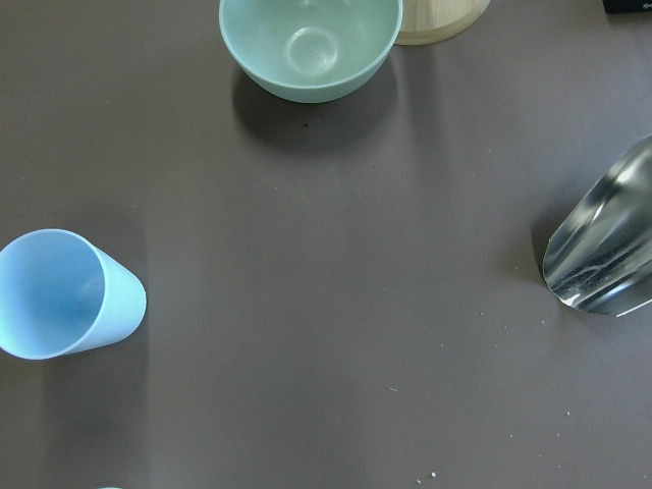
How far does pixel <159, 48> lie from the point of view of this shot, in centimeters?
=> Around 40.5 cm.
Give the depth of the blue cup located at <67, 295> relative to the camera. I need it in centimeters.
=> It's 34.7 cm away.
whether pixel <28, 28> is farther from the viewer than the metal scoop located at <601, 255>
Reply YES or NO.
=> YES
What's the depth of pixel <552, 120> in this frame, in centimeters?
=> 37.6 cm.
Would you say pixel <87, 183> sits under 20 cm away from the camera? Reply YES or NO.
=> NO
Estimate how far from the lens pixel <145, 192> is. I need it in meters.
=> Estimated at 0.374 m.
